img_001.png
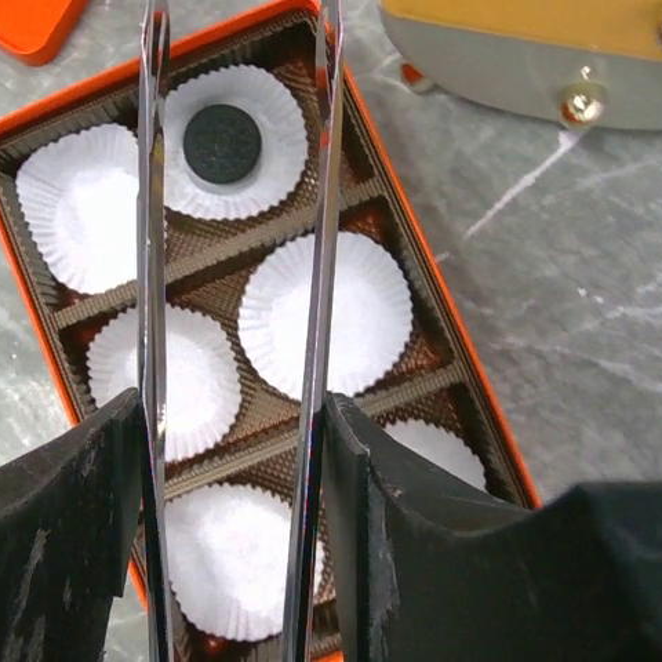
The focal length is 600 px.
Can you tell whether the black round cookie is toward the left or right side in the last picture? left
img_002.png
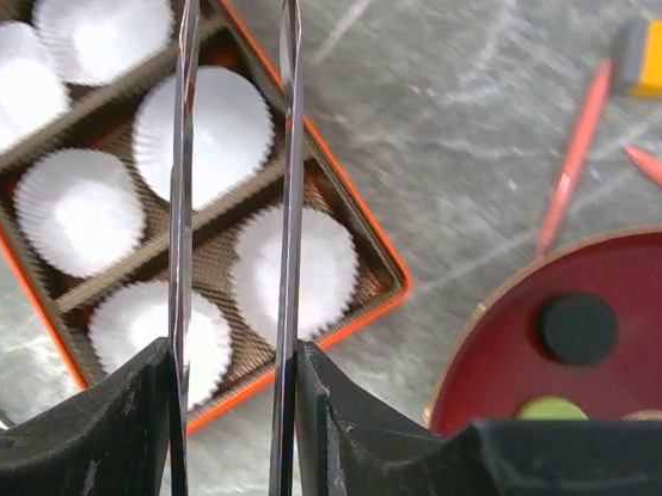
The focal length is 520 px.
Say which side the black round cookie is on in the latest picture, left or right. right
